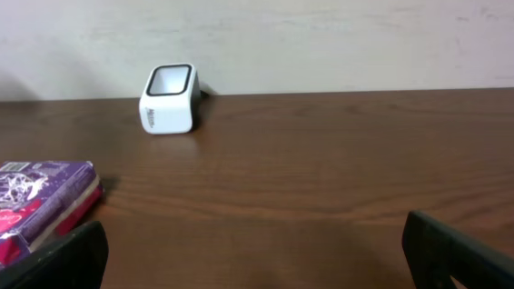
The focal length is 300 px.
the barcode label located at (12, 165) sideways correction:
left 28.7 centimetres
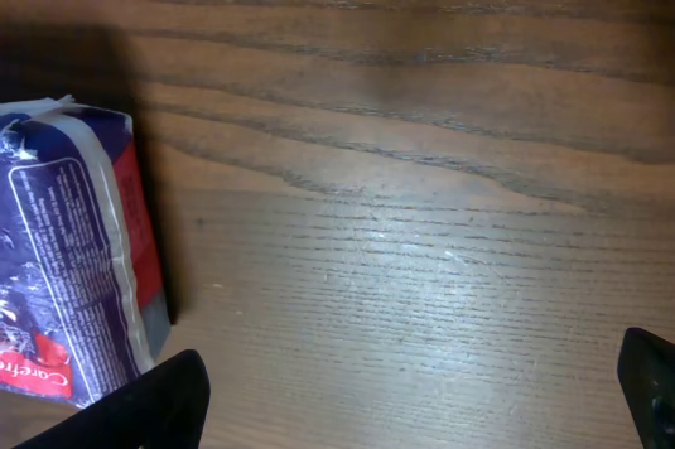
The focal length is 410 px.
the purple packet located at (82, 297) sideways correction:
left 11.2 centimetres
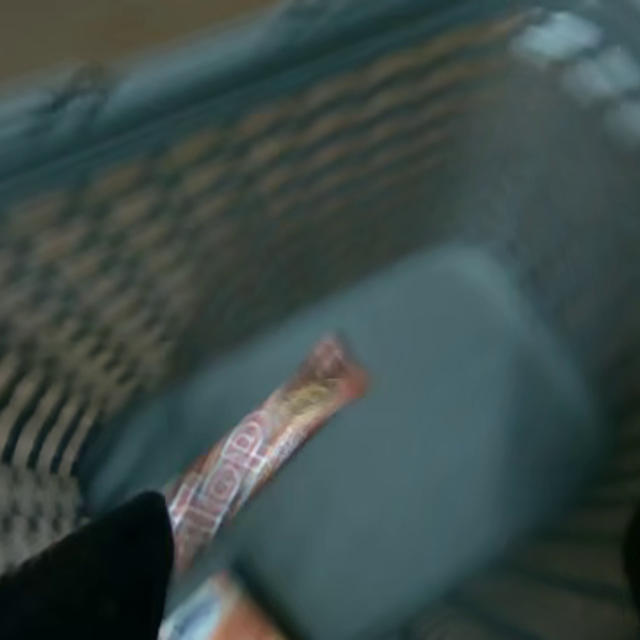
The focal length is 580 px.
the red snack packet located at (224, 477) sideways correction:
left 12.0 centimetres
